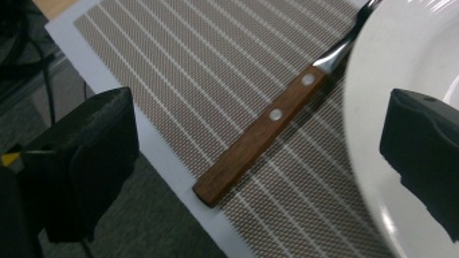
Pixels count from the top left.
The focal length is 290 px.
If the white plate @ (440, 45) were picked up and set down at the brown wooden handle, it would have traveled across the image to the left.
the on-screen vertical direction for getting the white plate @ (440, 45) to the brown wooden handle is down
